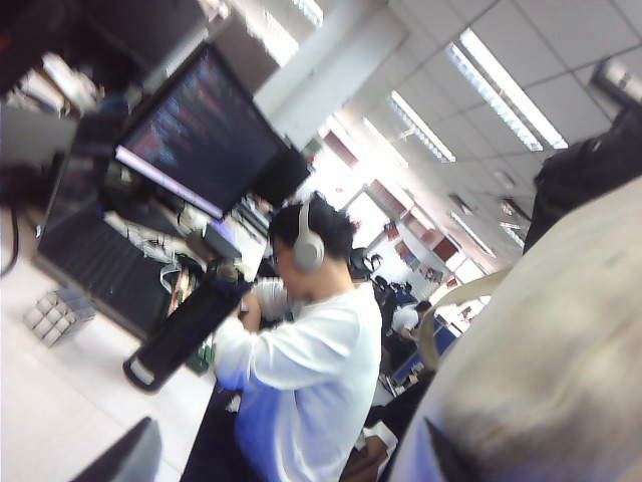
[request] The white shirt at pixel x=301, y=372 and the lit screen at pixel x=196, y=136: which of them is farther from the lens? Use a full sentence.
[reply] When the white shirt at pixel x=301, y=372 and the lit screen at pixel x=196, y=136 are compared by camera distance, the farther is the lit screen.
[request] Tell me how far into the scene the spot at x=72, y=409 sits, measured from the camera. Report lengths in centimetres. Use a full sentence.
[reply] The estimated depth of the spot at x=72, y=409 from the camera is 58.7 centimetres.
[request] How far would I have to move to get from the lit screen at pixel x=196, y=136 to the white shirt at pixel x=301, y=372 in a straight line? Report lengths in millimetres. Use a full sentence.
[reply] The actual distance between the lit screen at pixel x=196, y=136 and the white shirt at pixel x=301, y=372 is close to 730 millimetres.
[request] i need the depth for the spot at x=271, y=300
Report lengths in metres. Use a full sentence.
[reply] The spot at x=271, y=300 sits 1.403 metres from the camera.
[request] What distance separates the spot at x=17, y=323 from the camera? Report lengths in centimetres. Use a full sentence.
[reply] The range from the camera to the spot at x=17, y=323 is 62.9 centimetres.
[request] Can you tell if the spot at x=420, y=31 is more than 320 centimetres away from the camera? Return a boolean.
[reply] true
